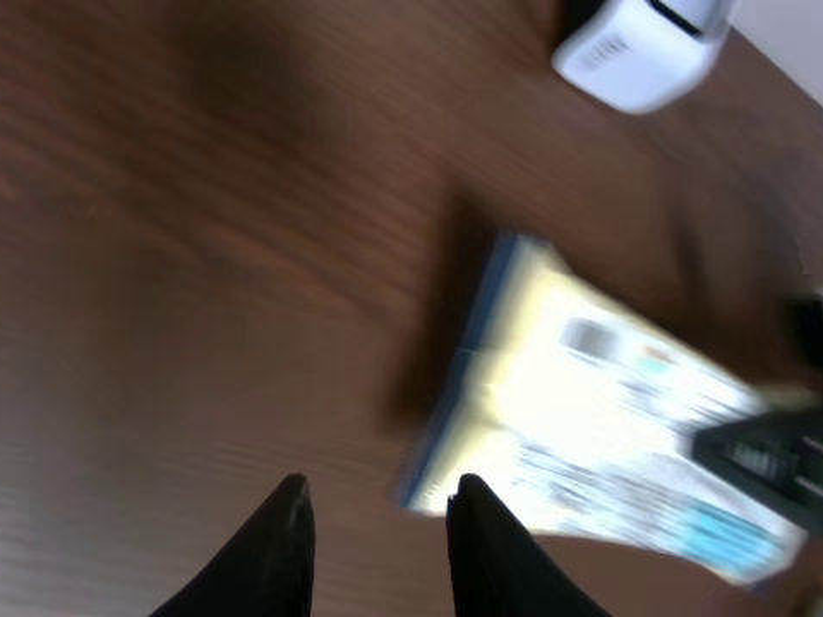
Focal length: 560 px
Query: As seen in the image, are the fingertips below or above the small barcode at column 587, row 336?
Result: Below
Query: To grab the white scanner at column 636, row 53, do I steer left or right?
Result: Right
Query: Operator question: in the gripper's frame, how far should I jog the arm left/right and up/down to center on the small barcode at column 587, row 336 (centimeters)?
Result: Right: 10cm and down: 6cm
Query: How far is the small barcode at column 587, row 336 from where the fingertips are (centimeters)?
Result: 20cm
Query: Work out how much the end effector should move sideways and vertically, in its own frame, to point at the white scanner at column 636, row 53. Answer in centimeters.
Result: Right: 16cm and up: 6cm
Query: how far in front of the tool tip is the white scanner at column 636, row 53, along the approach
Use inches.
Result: 12in
